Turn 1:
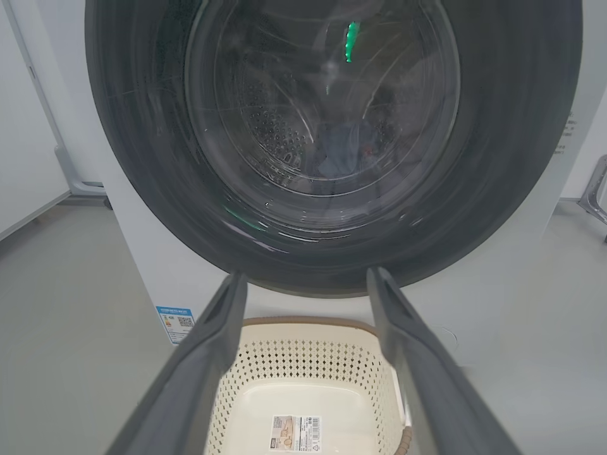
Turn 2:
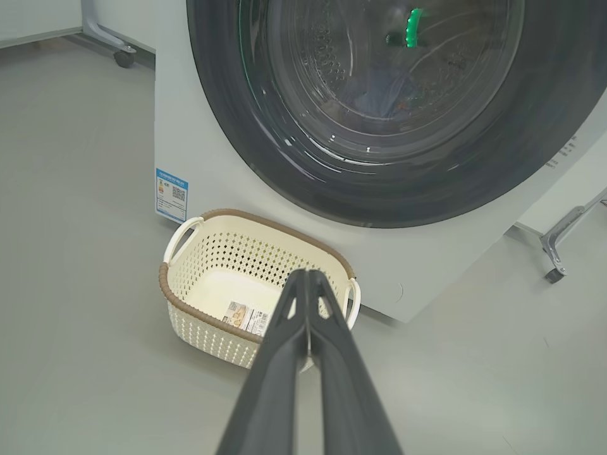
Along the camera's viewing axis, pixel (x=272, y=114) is 469 mm out.
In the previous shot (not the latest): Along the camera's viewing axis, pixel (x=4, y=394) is 537 mm out.
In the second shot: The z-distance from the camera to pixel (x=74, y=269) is 534 mm.
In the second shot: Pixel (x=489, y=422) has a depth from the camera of 600 mm.
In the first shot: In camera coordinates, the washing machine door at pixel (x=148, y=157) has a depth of 397 mm.
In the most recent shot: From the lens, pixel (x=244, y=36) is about 425 mm away.
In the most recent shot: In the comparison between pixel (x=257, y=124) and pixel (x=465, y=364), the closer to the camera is pixel (x=257, y=124).
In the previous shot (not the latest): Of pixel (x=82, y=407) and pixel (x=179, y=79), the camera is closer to pixel (x=179, y=79).
